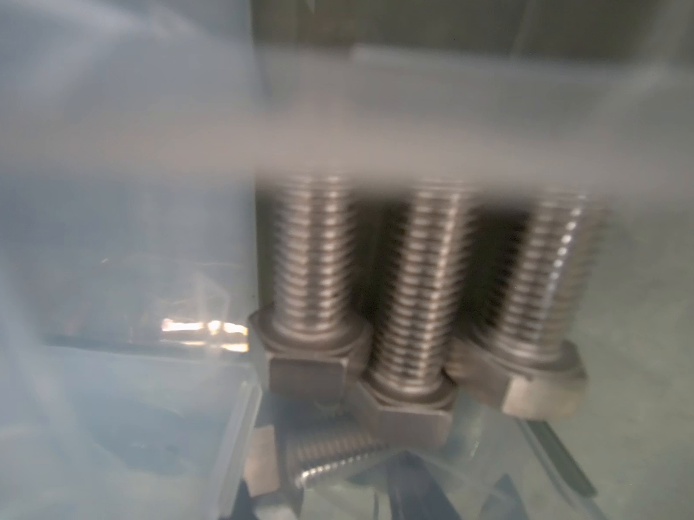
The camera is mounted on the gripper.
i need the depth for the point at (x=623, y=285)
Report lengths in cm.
7.4
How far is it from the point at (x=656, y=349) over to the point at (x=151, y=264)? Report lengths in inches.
5.2
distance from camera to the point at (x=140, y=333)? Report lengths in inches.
2.8
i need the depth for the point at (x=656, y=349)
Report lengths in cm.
8.3
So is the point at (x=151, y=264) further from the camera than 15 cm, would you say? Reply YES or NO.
NO
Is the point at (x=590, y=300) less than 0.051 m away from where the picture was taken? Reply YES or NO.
NO
